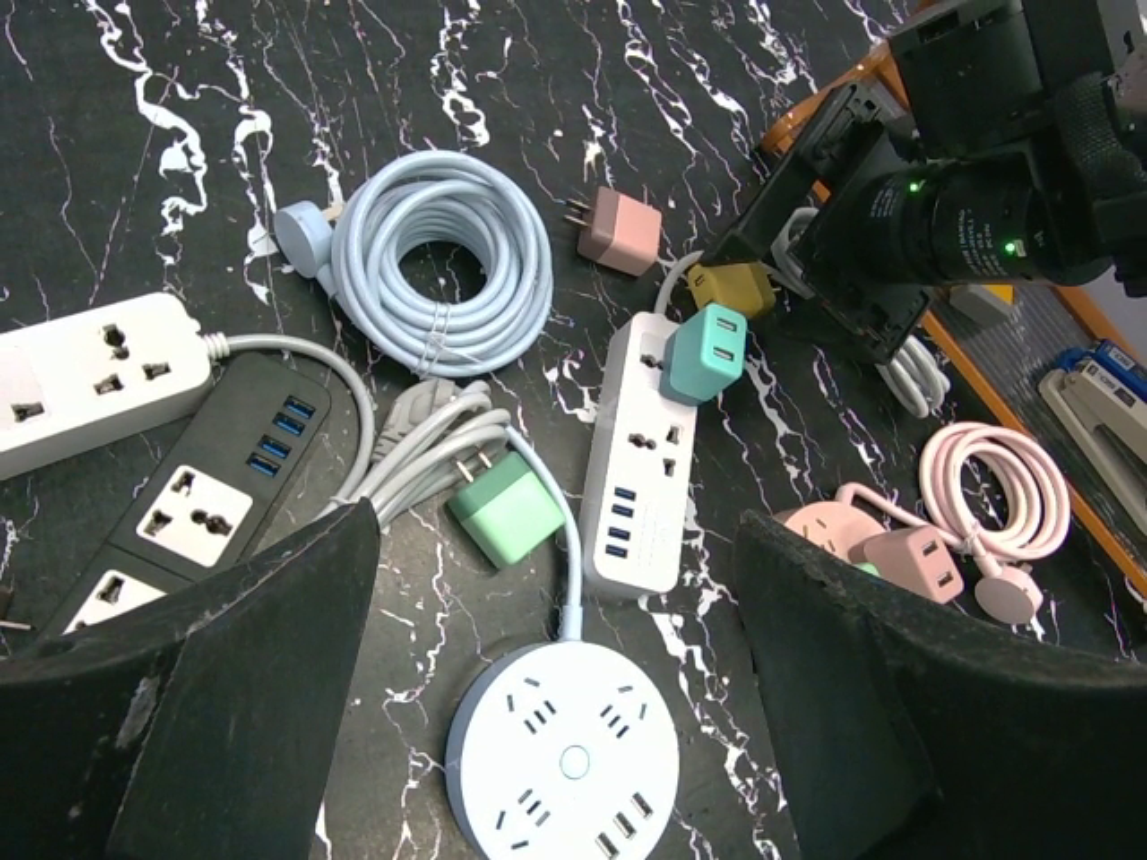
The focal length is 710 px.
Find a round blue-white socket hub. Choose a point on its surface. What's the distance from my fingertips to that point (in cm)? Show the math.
Where the fingertips would meet: pixel (551, 524), depth ≈ 14.9 cm
Round blue-white socket hub: pixel (560, 755), depth ≈ 31.8 cm
Forward = object depth - fingertip depth = 31.8 - 14.9 = 16.9 cm
Right of the fingertips ≈ 0.2 cm
Down from the fingertips ≈ 12.7 cm
Straight-line distance = √(forward² + right² + down²) = √(16.9² + 0.2² + 12.7²) = 21.1 cm
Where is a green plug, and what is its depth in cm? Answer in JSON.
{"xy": [499, 507], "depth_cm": 34.5}
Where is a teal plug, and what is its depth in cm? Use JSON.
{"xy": [708, 352], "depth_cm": 35.9}
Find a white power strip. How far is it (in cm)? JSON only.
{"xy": [644, 457], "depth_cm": 38.0}
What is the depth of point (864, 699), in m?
0.084
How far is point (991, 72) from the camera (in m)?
0.250
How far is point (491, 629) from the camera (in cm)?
35.3
